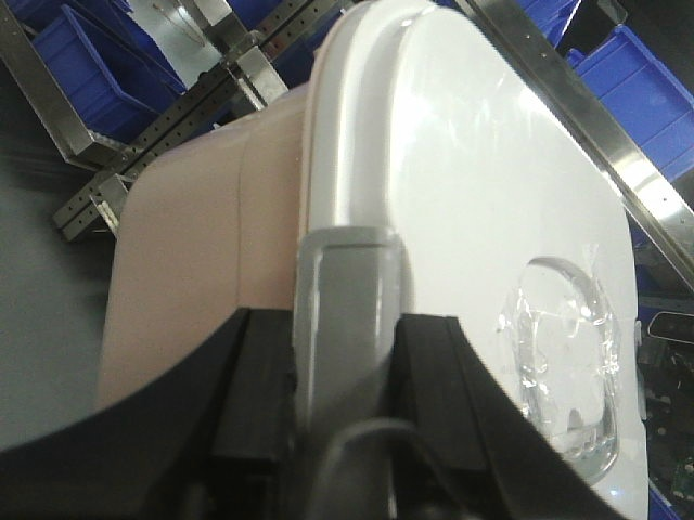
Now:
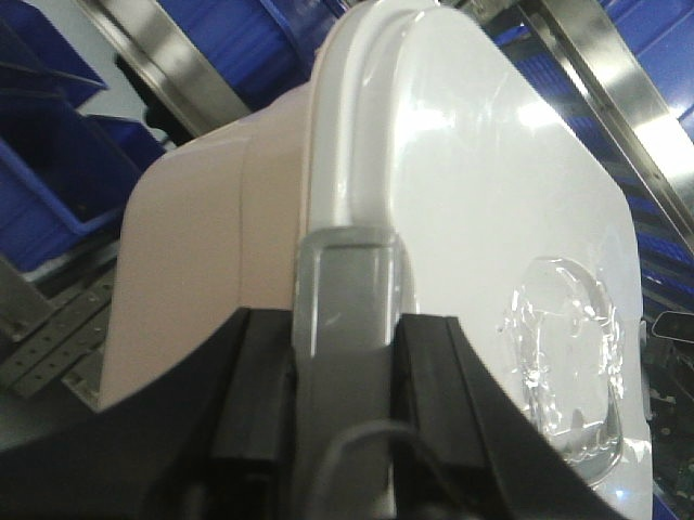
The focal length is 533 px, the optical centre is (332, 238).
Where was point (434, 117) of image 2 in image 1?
[432, 119]
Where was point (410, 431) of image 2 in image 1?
[410, 429]
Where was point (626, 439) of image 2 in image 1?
[622, 439]
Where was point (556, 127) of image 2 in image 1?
[553, 128]
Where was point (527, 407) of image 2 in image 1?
[525, 407]
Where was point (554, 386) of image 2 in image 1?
[551, 386]
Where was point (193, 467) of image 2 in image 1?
on the gripper
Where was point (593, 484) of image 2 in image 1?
[591, 484]
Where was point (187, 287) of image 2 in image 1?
[185, 288]
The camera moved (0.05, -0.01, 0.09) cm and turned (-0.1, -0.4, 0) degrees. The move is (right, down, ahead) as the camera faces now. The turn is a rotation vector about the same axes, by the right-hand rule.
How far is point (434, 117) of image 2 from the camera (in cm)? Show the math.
In image 1: (432, 119)
Lens distortion: small
Without the rotation = (432, 119) rotated by (0.1, 0.4, 0) degrees = (436, 118)
Disparity in x = 436 - 434 = 2 px, too small to triangulate
Depth ≈ 14.2 cm
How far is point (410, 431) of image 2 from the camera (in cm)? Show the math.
In image 1: (410, 429)
Lens distortion: small
Without the rotation = (410, 429) rotated by (0.1, 0.4, 0) degrees = (414, 428)
Disparity in x = 414 - 410 = 4 px, too small to triangulate
Depth ≈ 7.7 cm
